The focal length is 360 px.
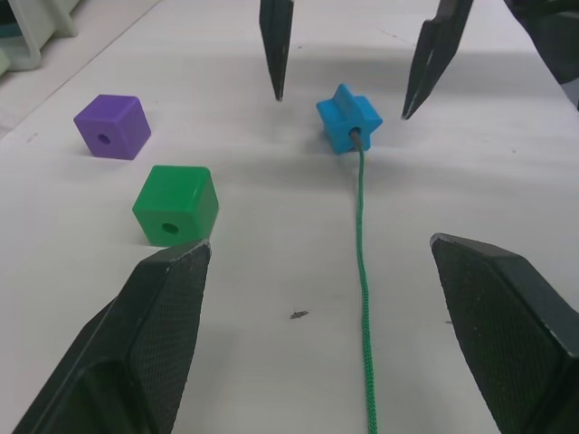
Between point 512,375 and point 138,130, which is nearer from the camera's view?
point 512,375

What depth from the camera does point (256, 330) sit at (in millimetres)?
143

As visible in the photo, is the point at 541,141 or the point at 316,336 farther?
the point at 541,141

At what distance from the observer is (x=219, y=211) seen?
0.629 ft

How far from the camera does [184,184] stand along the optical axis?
16.6 centimetres

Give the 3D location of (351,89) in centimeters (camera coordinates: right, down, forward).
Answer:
(4.6, -9.5, 26.5)

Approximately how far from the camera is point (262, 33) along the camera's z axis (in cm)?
18.6

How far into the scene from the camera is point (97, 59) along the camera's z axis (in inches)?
13.08

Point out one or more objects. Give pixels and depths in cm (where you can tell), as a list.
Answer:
- dark green block (176, 205): 15.8 cm
- blue block (350, 118): 20.2 cm
- lace (363, 272)

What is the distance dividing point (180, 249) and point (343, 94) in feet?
0.523

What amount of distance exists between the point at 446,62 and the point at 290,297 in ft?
0.465

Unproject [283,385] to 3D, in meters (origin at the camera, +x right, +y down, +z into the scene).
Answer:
(-0.002, 0.061, 0.128)

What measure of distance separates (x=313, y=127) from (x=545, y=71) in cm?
20.2

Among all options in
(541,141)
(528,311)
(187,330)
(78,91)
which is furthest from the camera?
(78,91)

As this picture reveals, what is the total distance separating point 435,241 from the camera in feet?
0.332

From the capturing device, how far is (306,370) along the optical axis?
0.433 feet

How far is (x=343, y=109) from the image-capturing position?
210mm

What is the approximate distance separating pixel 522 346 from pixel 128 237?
0.173 meters
